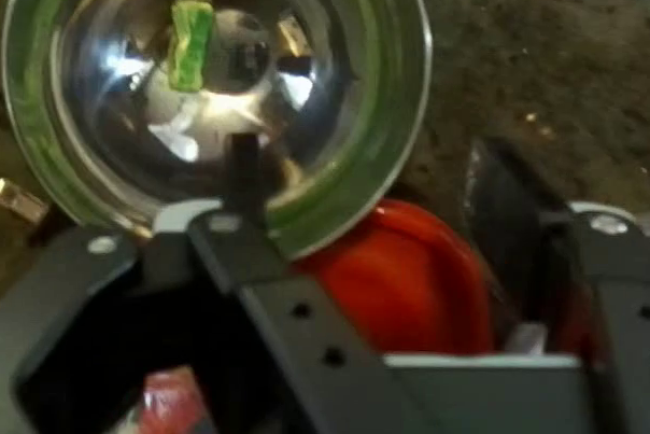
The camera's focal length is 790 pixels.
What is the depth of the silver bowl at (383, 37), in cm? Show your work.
Real span ≈ 12.1 cm
Edge pixels: (5, 7), (429, 80)
Span in the image = √((429 − 5)² + (80 − 7)²) = 430 px
Depth = focal length × real span / span in the image = 790 × 12.1 / 430 = 22.2 cm
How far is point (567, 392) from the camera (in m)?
0.091
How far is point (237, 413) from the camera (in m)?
0.104
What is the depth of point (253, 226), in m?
0.126
